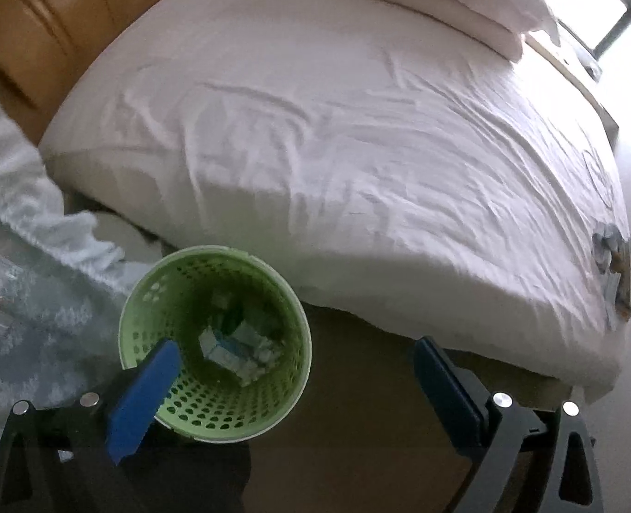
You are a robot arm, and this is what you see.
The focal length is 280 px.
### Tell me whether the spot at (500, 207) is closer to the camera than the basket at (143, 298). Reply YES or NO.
NO

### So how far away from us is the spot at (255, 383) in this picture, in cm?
Estimated at 51.9 cm.

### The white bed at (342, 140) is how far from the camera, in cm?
That's 46.0 cm.

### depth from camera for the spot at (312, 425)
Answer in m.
Approximately 0.783 m.

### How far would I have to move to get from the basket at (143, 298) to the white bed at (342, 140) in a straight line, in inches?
About 16.0 in apart.

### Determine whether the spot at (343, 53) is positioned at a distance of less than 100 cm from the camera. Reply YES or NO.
YES

